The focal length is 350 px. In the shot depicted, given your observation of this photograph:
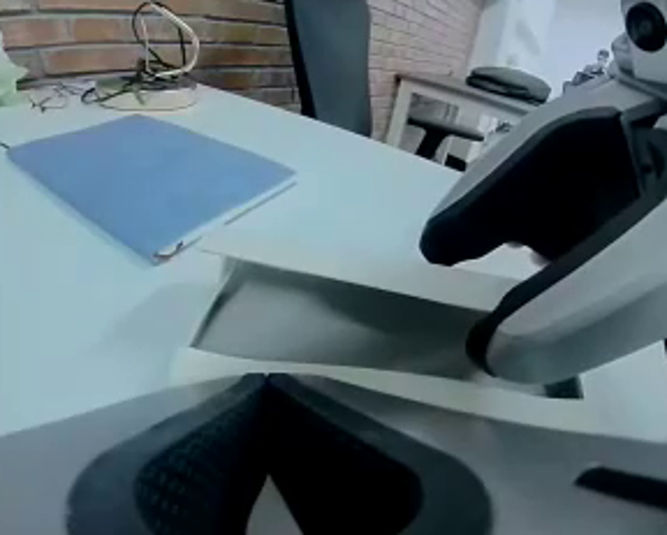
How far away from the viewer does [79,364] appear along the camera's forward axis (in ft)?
0.369

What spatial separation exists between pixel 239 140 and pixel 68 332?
27.5 cm

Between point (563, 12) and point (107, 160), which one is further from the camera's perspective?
point (563, 12)

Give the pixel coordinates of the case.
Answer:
[353, 309]

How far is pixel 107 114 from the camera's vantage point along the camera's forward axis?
339 mm

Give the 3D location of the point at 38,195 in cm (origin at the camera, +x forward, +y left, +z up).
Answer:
(18.1, 19.9, 4.3)

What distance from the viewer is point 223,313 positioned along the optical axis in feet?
0.483

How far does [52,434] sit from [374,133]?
1.736 m

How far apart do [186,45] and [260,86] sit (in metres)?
0.283

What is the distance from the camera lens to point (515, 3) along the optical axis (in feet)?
7.141

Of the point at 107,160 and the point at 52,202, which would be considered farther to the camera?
the point at 107,160

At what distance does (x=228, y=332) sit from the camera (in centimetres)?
14.1

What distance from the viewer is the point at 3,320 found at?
0.366 ft

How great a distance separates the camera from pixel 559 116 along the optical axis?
0.412 ft

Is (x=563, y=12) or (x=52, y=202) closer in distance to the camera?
(x=52, y=202)

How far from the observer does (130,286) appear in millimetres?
150

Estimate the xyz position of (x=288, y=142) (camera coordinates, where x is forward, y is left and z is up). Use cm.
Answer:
(35.9, 4.7, 13.6)

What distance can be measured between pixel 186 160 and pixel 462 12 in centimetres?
248.1
